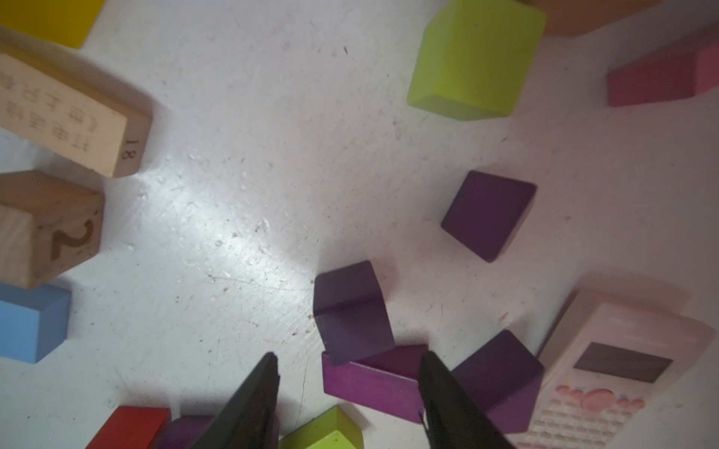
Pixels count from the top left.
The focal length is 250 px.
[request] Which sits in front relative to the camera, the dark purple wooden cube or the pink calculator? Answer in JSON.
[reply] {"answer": "dark purple wooden cube"}
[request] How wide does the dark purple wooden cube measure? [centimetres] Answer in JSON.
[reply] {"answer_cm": 3.0}
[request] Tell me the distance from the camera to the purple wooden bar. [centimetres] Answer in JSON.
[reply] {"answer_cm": 14.1}
